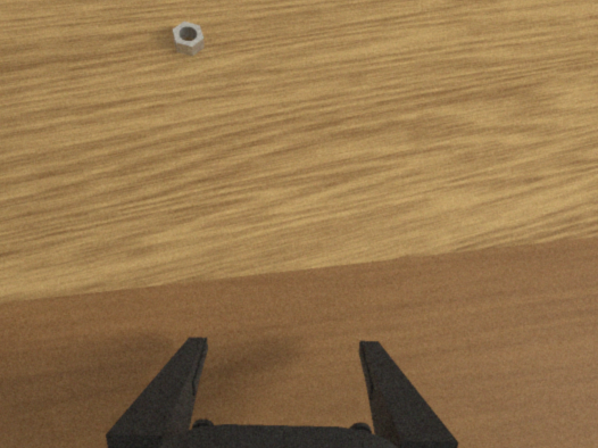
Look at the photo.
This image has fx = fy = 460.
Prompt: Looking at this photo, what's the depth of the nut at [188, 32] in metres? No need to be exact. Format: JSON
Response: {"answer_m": 0.22}

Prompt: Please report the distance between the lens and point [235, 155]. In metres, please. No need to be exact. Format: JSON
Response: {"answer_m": 0.20}

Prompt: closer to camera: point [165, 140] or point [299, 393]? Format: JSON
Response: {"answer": "point [299, 393]"}

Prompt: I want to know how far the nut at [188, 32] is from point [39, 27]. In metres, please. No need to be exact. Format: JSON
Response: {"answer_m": 0.07}

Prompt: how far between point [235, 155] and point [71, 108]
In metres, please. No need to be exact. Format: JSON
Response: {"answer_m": 0.07}

